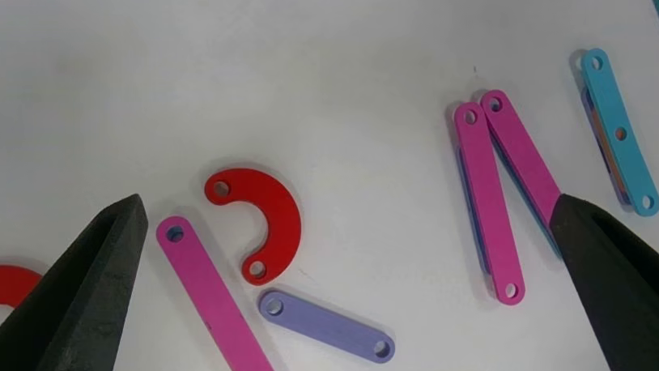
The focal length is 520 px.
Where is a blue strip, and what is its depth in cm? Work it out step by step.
Position in the image: (599, 78)
Edge pixels: (586, 52), (646, 216)
Size in the image = sqrt((646 - 586)^2 + (216 - 52)^2) = 175 px
Physical size: about 11.8 cm
Depth = focal length * physical size / size in the image = 520 * 11.8 / 175 = 35.1 cm
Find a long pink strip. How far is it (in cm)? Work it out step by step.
Position in the image: (474, 134)
Edge pixels: (465, 103), (511, 304)
Size in the image = sqrt((511 - 465)^2 + (304 - 103)^2) = 206 px
Physical size: about 13.0 cm
Depth = focal length * physical size / size in the image = 520 * 13.0 / 206 = 32.8 cm
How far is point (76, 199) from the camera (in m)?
0.283
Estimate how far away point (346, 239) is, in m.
0.317
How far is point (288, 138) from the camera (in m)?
0.309
